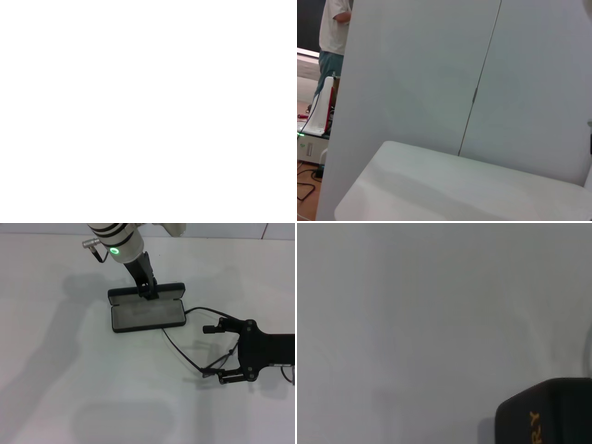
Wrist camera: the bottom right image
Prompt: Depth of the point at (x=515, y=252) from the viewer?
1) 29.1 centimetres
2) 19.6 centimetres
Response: 1

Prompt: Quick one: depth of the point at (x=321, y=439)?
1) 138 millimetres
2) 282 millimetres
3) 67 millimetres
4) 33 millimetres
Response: 2

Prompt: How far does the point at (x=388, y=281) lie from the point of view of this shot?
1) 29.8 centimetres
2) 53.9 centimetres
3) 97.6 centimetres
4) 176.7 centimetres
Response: 1

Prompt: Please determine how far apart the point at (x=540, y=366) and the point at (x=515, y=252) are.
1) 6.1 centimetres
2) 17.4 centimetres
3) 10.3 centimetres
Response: 1

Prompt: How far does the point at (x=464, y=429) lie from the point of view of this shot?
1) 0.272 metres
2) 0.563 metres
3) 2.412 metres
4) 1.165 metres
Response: 1

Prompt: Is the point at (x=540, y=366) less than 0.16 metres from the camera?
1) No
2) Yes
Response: 1

